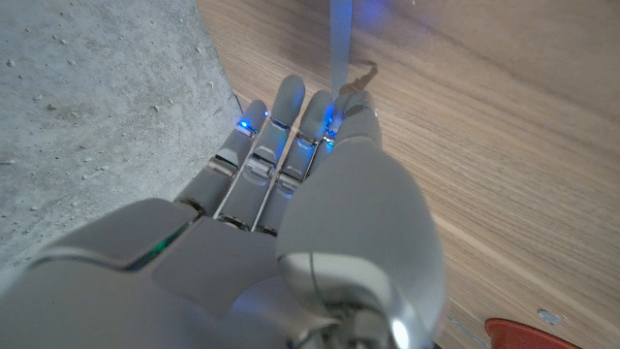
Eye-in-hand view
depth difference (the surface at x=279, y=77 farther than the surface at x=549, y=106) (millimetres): 142
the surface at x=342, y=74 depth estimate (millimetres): 191
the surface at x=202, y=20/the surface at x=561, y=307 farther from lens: surface at x=202, y=20
